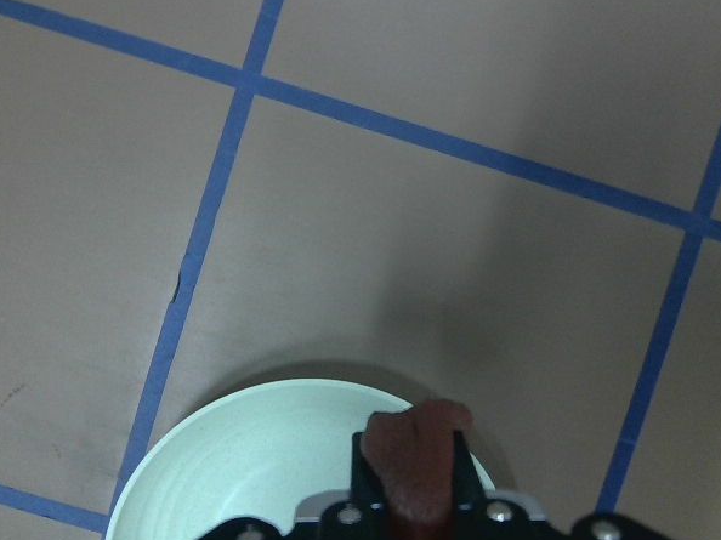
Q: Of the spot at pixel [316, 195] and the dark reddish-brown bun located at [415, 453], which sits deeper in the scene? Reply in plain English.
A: Depth comparison of the spot at pixel [316, 195] and the dark reddish-brown bun located at [415, 453]: the farther is the spot at pixel [316, 195].
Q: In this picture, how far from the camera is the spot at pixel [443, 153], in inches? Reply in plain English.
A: The distance between the camera and the spot at pixel [443, 153] comes out to 11.2 in.
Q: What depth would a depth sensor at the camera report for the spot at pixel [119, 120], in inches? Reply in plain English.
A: Along the camera's viewing axis, the spot at pixel [119, 120] is 11.2 in out.
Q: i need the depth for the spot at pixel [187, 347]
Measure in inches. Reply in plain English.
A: The spot at pixel [187, 347] appears at a camera distance of 11.4 in.
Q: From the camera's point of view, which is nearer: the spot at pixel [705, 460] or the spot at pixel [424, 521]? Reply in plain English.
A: Between the spot at pixel [705, 460] and the spot at pixel [424, 521], the lens is nearest to the spot at pixel [424, 521].
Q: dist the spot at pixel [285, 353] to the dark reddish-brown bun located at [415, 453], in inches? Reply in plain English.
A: The real-world distance between the spot at pixel [285, 353] and the dark reddish-brown bun located at [415, 453] is approximately 6.2 in.
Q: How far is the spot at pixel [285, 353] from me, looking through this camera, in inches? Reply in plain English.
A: Measured from the camera, the spot at pixel [285, 353] is 11.4 in away.
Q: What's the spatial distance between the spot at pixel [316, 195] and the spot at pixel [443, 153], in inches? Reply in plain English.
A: The actual distance between the spot at pixel [316, 195] and the spot at pixel [443, 153] is close to 2.7 in.
